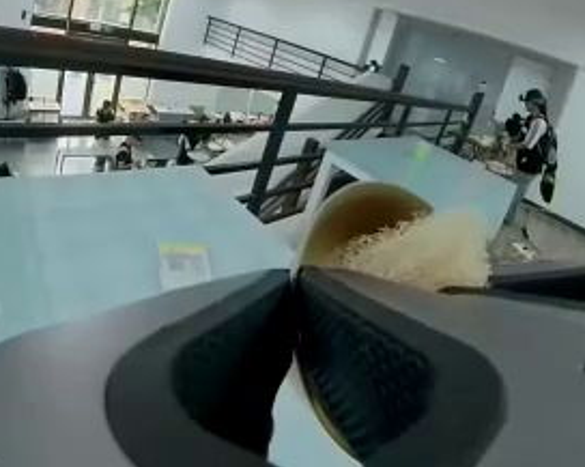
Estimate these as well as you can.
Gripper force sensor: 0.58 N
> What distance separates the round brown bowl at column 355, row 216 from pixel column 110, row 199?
24.6 inches
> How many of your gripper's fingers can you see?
Two.
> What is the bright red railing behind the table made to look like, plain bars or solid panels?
Plain bars, but the railing is black, not red.
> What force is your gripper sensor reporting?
0.58 N.
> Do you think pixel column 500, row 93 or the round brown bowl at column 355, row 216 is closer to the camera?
the round brown bowl at column 355, row 216
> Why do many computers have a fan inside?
The fan moves air over hot parts such as the processor to keep them from overheating.
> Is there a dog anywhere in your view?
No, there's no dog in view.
